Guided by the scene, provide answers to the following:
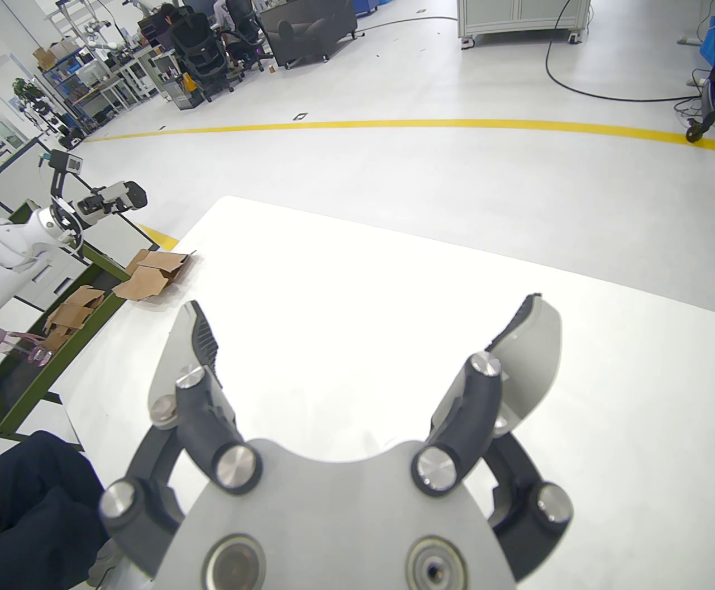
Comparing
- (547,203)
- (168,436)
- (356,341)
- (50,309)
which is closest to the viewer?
(168,436)

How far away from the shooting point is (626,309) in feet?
0.96

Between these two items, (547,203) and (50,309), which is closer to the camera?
(50,309)

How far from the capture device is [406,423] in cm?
31.0

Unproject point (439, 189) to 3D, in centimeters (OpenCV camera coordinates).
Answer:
(49.3, -47.4, 137.7)

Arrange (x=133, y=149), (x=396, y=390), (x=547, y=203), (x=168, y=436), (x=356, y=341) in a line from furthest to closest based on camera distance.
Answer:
(x=133, y=149) > (x=547, y=203) > (x=356, y=341) > (x=396, y=390) > (x=168, y=436)

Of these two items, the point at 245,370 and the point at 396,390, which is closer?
the point at 396,390

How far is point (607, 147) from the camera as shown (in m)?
1.20

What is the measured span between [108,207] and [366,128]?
1859mm

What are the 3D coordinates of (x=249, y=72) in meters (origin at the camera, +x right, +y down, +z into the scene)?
(-1.376, -2.985, 3.726)

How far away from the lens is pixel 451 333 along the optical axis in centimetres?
34.9

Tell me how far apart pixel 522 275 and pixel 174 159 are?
323.0 centimetres

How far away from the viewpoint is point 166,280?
56.3cm

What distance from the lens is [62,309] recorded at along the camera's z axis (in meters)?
0.82

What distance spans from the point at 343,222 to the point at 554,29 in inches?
125.54

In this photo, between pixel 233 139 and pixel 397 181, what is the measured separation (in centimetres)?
184.6

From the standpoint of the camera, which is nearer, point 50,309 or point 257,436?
point 257,436

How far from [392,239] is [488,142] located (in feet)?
4.74

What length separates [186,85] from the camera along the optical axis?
3055 mm

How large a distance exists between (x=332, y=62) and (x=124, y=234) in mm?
3051

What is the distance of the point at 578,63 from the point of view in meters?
1.69

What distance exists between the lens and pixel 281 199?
173.6 centimetres

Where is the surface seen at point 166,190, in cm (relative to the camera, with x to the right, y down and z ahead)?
(-156.7, -78.5, 229.7)
